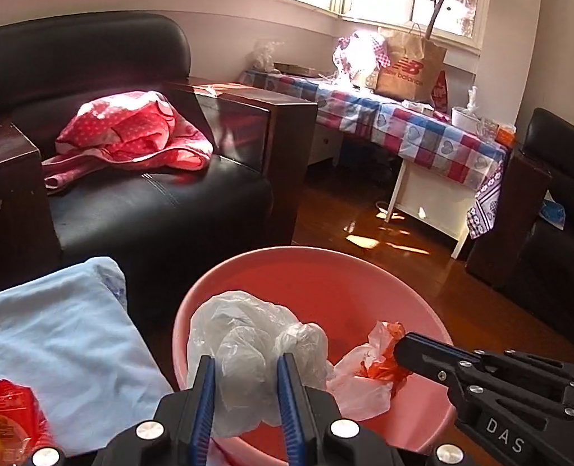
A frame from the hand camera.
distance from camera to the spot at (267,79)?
1.62 m
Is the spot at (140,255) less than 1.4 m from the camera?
Yes
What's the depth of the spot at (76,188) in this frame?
0.68 m
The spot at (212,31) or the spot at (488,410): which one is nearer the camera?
The spot at (488,410)
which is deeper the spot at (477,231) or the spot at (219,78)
The spot at (219,78)
